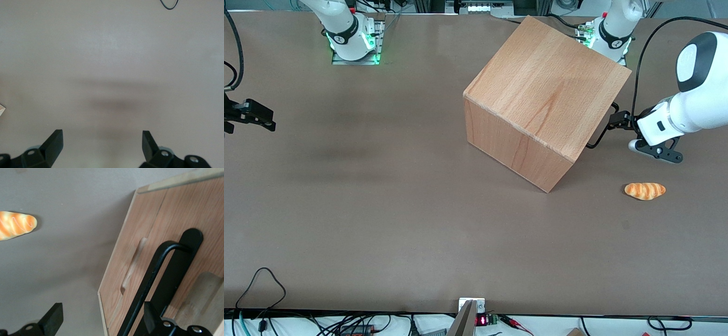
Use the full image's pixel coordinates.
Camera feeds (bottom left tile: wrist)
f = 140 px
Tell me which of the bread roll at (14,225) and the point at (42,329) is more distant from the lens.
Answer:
bread roll at (14,225)
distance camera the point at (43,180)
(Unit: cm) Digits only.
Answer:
32.5
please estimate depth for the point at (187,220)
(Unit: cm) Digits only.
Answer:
16.9
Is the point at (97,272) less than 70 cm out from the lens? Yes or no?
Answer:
Yes
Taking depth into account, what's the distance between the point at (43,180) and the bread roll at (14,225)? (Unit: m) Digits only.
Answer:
0.124
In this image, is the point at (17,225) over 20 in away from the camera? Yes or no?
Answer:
No
